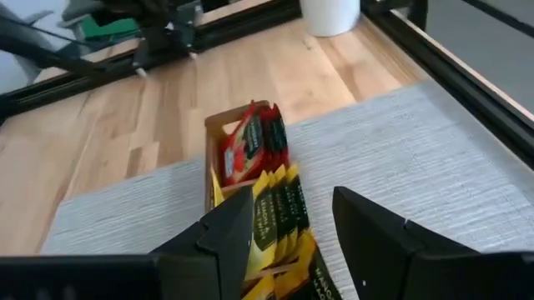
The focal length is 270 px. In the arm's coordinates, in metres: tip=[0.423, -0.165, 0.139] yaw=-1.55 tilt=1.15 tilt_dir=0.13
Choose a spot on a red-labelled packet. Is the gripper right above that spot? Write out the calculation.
Red-labelled packet: pixel (244, 149)
Where the gripper would land: (317, 258)
Gap right in the picture ≈ -0.055 m
Gap up in the picture ≈ 0.110 m
Picture right, in the arm's axes = (cos(yaw), sin(yaw)) = (cos(-1.55), sin(-1.55)) = (0.021, -1.000)
Picture up, in the arm's axes = (-sin(yaw), cos(yaw)) = (1.000, 0.021)
Move = gap right × picture right + gap up × picture up = -0.055 × (0.021, -1.000) + 0.110 × (1.000, 0.021) = (0.109, 0.057) m
New position = tip + move = (0.423, -0.165) + (0.109, 0.057) = (0.532, -0.108) m
Distance to move = √(0.109² + 0.057²) = 0.123 m
Lined up (within 0.02 m)? 0.123 ≥ 0.02, so no
